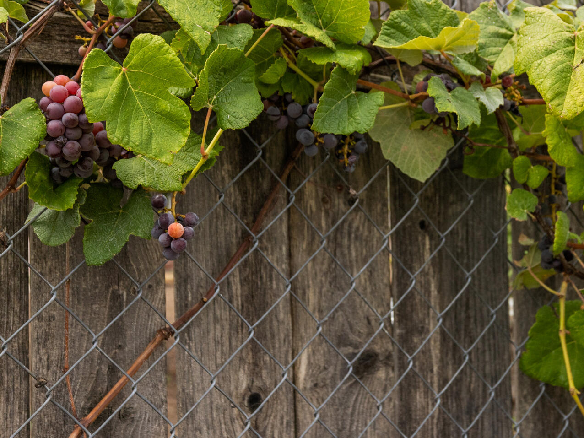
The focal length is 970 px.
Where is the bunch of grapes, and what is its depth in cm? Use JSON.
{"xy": [74, 134], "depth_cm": 89.1}
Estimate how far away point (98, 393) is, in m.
1.02
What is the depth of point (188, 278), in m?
1.08
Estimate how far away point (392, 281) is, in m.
1.21
